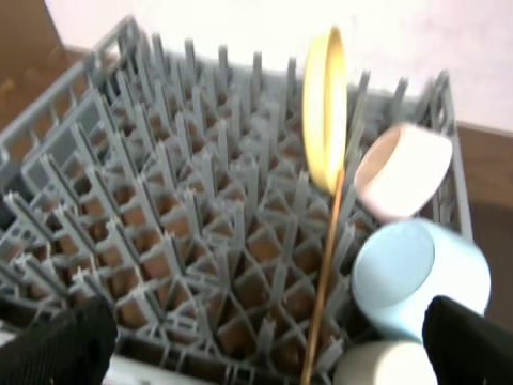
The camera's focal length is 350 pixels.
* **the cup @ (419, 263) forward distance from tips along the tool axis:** 158 mm
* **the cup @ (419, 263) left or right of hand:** right
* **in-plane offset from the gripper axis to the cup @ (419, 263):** 126 mm to the right and 104 mm down
